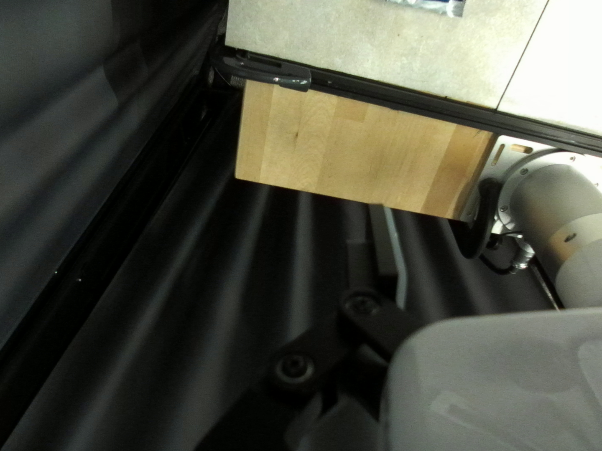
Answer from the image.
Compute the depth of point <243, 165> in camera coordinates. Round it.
0.56 metres

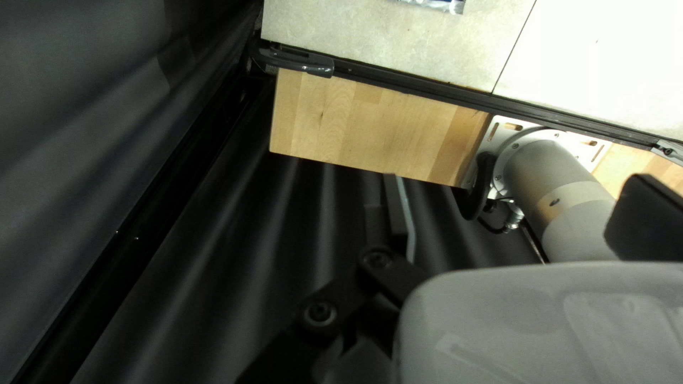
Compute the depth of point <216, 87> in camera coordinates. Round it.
1.12 metres

